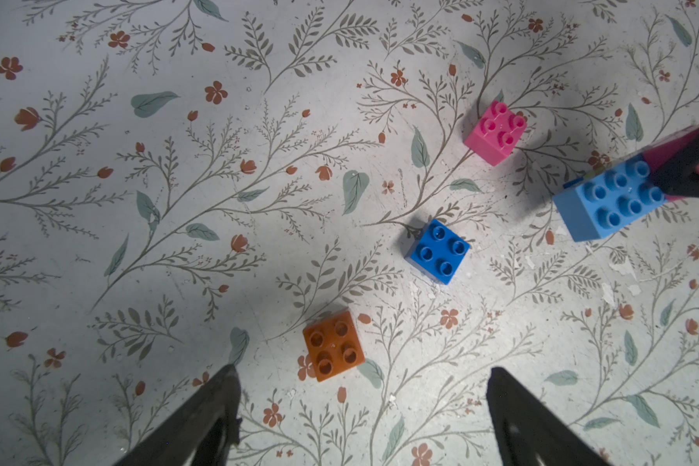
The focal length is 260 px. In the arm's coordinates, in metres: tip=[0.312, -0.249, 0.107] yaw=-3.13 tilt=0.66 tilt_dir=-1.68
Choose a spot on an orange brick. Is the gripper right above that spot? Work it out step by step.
Orange brick: at (336, 354)
Going straight down, the gripper lands at: (361, 339)
Error right in the picture ≈ -0.016 m
Error up in the picture ≈ -0.009 m
Picture right, in the arm's axes = (cos(yaw), sin(yaw)) = (cos(-3.13), sin(-3.13)) = (-1.000, -0.012)
Picture up, in the arm's axes = (-sin(yaw), cos(yaw)) = (0.012, -1.000)
Move = error right · picture right + error up · picture up = -0.016 · (-1.000, -0.012) + (-0.009) · (0.012, -1.000) = (0.016, 0.009) m
Goal = tip + move = (0.312, -0.249) + (0.016, 0.009) = (0.328, -0.240) m
Length of the move = √(0.016² + 0.009²) = 0.018 m
Lined up (within 0.02 m)? 0.018 < 0.02, so yes
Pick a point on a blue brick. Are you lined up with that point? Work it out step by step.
Blue brick: at (437, 252)
Going straight down, the gripper lands at: (361, 339)
Error right in the picture ≈ 0.052 m
Error up in the picture ≈ 0.051 m
Picture right, in the arm's axes = (cos(yaw), sin(yaw)) = (cos(-3.13), sin(-3.13)) = (-1.000, -0.012)
Picture up, in the arm's axes = (-sin(yaw), cos(yaw)) = (0.012, -1.000)
Move = error right · picture right + error up · picture up = 0.052 · (-1.000, -0.012) + 0.051 · (0.012, -1.000) = (-0.051, -0.052) m
Goal = tip + move = (0.312, -0.249) + (-0.051, -0.052) = (0.261, -0.301) m
Length of the move = √((-0.051)² + (-0.052)²) = 0.073 m
Lined up (within 0.02 m)? 0.073 ≥ 0.02, so no
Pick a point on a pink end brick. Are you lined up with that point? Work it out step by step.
Pink end brick: at (492, 140)
Going straight down, the gripper lands at: (361, 339)
Error right in the picture ≈ 0.096 m
Error up in the picture ≈ 0.130 m
Picture right, in the arm's axes = (cos(yaw), sin(yaw)) = (cos(-3.13), sin(-3.13)) = (-1.000, -0.012)
Picture up, in the arm's axes = (-sin(yaw), cos(yaw)) = (0.012, -1.000)
Move = error right · picture right + error up · picture up = 0.096 · (-1.000, -0.012) + 0.130 · (0.012, -1.000) = (-0.094, -0.131) m
Goal = tip + move = (0.312, -0.249) + (-0.094, -0.131) = (0.218, -0.380) m
Length of the move = √((-0.094)² + (-0.131)²) = 0.161 m
Lined up (within 0.02 m)? 0.161 ≥ 0.02, so no
